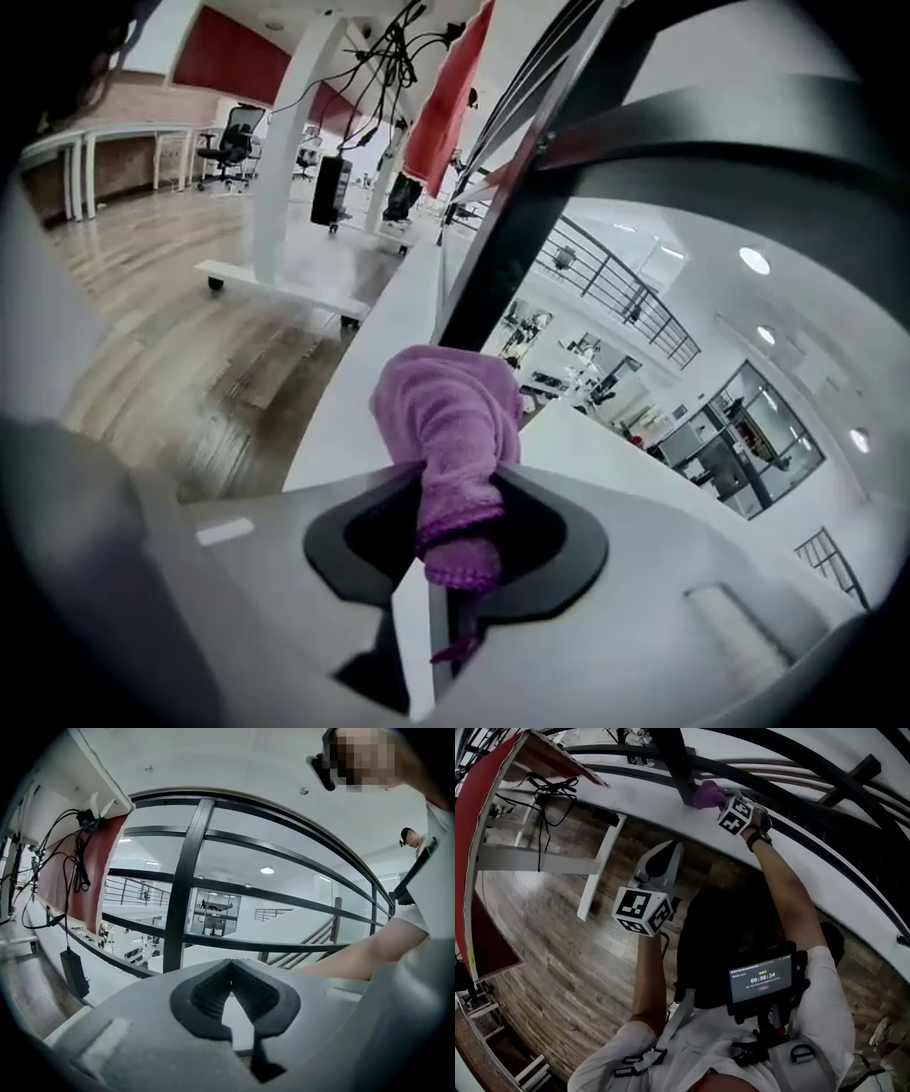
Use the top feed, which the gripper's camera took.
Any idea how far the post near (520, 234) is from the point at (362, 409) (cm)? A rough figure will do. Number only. 29
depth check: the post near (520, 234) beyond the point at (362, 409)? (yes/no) no
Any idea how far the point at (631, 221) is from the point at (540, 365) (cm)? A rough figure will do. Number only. 467
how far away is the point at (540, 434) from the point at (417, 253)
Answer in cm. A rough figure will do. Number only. 195
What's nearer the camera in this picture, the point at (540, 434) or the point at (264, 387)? point at (264, 387)
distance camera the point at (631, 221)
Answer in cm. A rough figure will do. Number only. 415
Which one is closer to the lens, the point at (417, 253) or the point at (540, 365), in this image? point at (417, 253)
